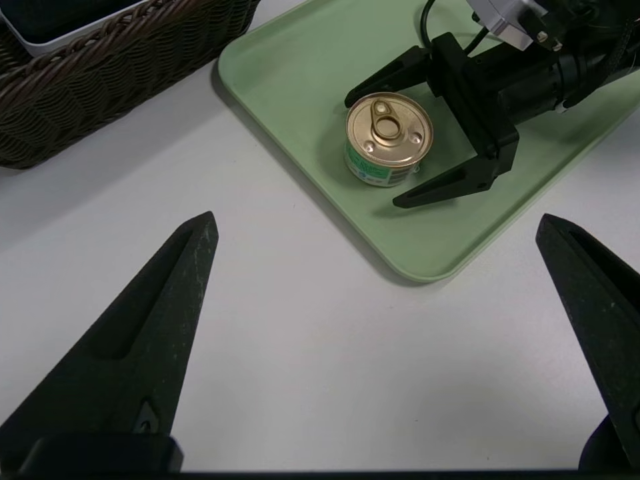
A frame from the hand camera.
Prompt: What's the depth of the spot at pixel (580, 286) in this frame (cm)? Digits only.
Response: 9.7

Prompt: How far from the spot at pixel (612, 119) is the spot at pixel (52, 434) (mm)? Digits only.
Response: 454

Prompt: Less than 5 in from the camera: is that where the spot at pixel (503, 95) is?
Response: no

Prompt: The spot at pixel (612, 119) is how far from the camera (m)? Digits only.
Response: 0.372

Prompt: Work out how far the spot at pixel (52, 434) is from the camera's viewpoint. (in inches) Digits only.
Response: 2.5

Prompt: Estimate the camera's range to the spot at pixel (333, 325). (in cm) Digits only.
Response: 30.3

